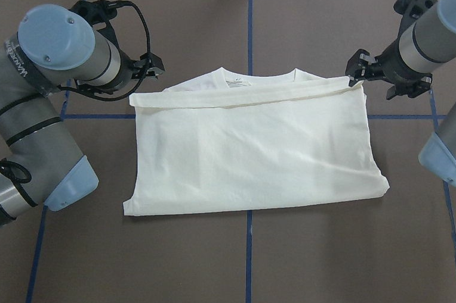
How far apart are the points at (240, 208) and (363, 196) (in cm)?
24.3
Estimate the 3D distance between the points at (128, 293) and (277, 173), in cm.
36.0
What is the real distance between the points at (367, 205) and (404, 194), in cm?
8.2
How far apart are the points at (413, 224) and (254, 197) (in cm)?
31.6
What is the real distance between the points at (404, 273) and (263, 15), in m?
0.66
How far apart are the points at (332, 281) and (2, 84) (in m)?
0.62
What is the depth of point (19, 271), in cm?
78.3
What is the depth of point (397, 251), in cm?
79.9
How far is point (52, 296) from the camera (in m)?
0.76
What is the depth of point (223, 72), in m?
0.93
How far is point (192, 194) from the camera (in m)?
0.81
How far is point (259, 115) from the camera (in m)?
0.90
